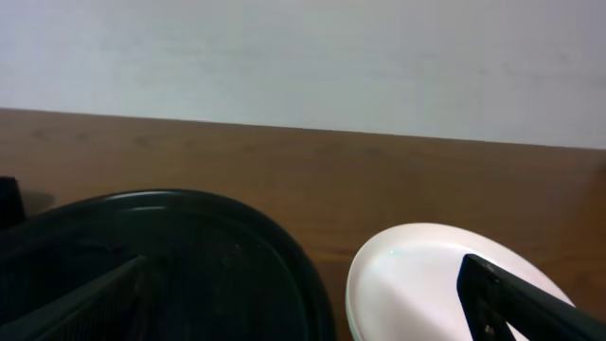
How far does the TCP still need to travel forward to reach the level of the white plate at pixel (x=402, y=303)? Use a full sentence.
Moving straight along its axis, the tool tip reaches the level of the white plate at pixel (x=402, y=303) after 133 mm.
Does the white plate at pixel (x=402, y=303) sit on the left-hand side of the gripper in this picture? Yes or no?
No
